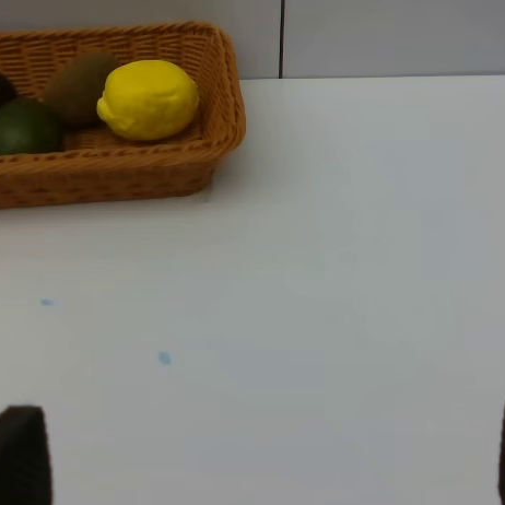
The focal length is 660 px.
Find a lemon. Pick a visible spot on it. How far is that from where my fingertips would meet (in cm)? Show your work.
Where the fingertips would meet: pixel (278, 436), depth: about 12.0 cm
Lemon: pixel (149, 103), depth: about 54.1 cm
Ahead = object depth - fingertip depth = 54.1 - 12.0 = 42.1 cm
Right of the fingertips: about -9.0 cm
Down from the fingertips: about -16.5 cm
Total distance = sqrt(ahead^2 + right^2 + down^2) = sqrt(42.1^2 + (-9.0)^2 + (-16.5)^2) = 46.1 cm
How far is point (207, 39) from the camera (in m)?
0.60
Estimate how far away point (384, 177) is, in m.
0.57
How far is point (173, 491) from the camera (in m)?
0.38
